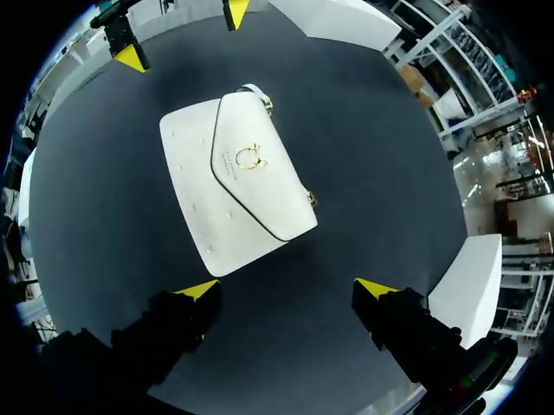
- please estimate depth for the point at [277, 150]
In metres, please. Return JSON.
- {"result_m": 0.199}
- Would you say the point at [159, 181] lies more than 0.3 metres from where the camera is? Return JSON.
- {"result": false}
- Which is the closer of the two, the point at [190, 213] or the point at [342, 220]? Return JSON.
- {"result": "point at [190, 213]"}
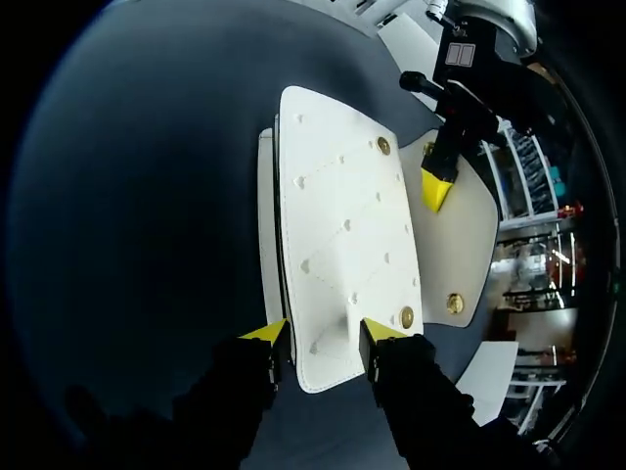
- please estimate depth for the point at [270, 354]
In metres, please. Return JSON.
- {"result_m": 0.073}
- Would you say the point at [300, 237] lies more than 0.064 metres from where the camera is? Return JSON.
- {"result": true}
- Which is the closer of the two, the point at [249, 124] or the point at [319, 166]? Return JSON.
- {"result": "point at [319, 166]"}
